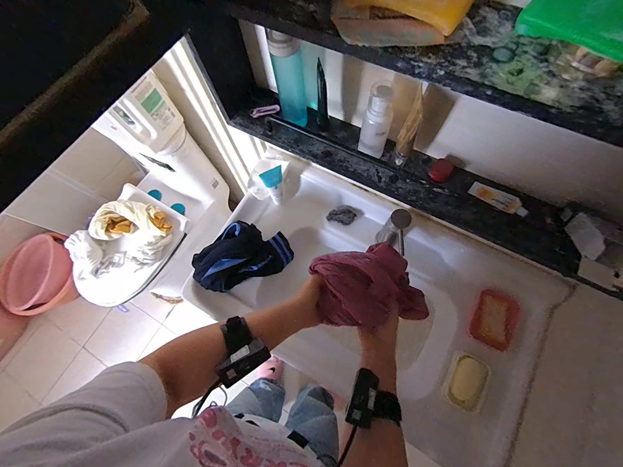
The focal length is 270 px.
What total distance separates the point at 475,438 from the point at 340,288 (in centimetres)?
49.2

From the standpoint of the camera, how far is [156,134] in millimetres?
774

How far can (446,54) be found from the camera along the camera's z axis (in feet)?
0.81

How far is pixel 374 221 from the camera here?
742 millimetres

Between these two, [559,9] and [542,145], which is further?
[542,145]

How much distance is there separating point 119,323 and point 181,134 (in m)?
1.19

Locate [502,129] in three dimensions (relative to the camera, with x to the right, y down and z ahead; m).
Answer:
(0.290, -0.158, 0.409)

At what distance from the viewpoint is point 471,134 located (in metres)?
0.43

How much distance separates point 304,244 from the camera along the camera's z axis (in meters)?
0.78

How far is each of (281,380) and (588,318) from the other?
3.668 feet

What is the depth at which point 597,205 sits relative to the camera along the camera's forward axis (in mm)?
355

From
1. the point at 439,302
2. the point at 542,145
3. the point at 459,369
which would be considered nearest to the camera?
the point at 542,145

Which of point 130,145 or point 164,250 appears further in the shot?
point 164,250

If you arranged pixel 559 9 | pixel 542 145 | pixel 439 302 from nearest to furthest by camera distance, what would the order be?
pixel 559 9 → pixel 542 145 → pixel 439 302

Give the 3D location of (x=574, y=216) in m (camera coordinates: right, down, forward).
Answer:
(0.366, -0.023, 0.374)

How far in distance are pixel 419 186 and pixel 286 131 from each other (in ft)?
0.85

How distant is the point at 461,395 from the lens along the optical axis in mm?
616

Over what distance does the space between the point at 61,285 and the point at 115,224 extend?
2.218 feet

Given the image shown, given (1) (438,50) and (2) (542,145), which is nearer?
(1) (438,50)

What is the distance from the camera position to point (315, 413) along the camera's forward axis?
33.97 inches

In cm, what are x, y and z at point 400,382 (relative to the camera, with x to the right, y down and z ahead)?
(22.4, 37.9, 68.1)

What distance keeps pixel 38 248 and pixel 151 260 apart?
1038mm

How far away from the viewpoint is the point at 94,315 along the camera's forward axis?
1.48 meters
